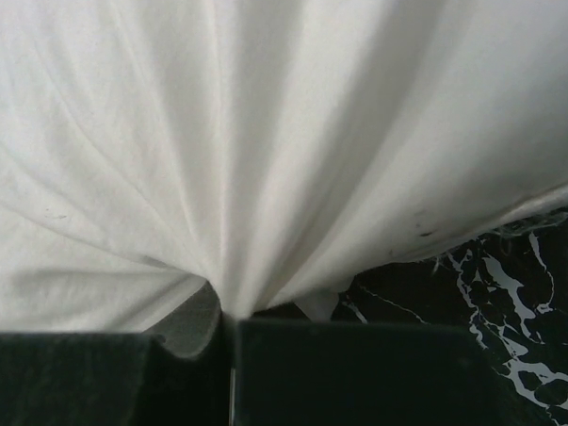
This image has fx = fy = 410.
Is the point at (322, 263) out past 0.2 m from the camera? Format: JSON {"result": false}
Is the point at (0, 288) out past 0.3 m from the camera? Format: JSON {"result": false}
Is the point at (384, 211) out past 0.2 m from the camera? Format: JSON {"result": false}
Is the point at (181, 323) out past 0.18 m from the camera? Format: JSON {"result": false}
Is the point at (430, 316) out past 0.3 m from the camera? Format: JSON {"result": false}
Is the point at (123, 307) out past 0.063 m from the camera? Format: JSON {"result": true}
